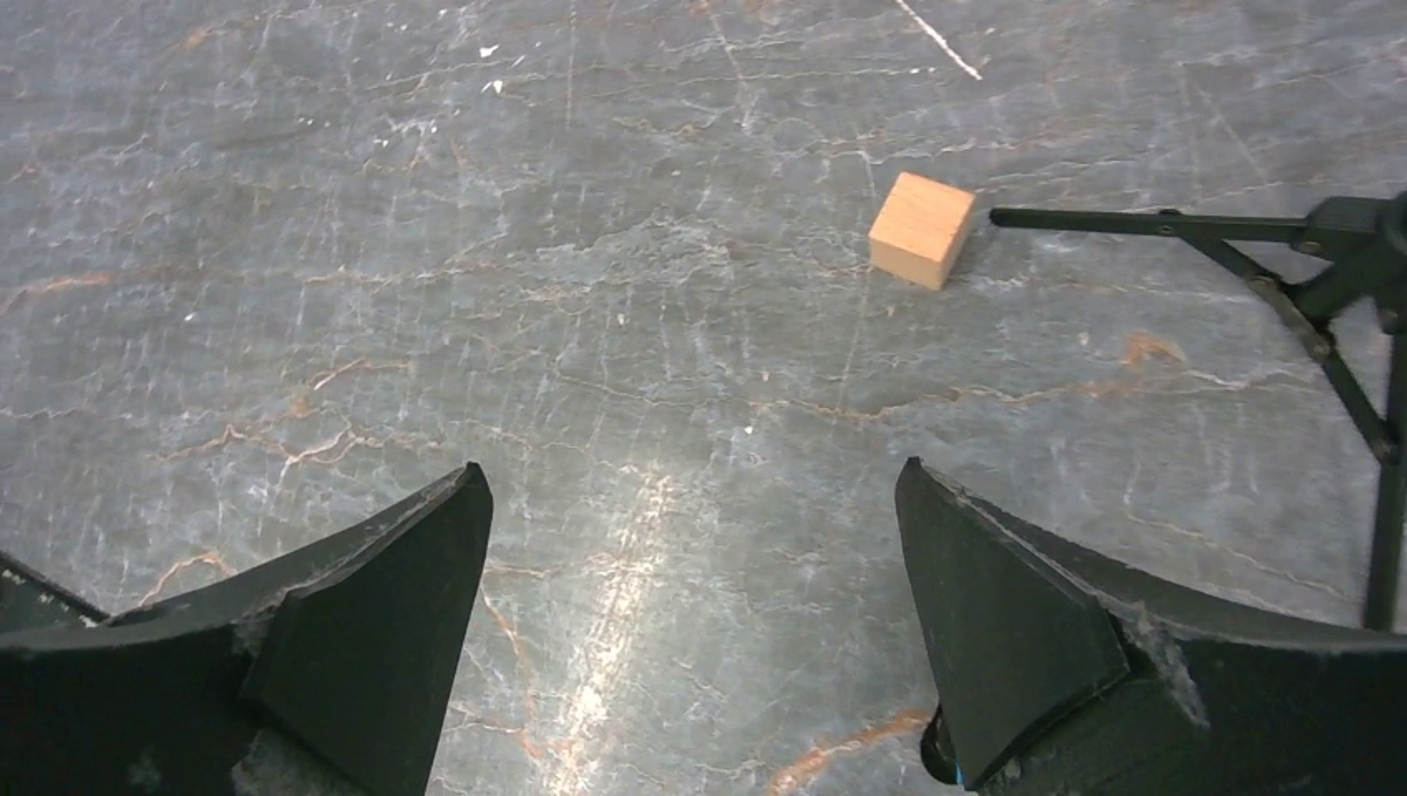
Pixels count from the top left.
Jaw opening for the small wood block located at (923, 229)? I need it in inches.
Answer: 1.3 inches
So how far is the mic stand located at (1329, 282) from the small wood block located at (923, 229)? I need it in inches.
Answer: 4.9 inches
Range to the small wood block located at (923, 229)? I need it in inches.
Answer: 10.5 inches
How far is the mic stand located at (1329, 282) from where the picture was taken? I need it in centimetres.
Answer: 22.0 centimetres
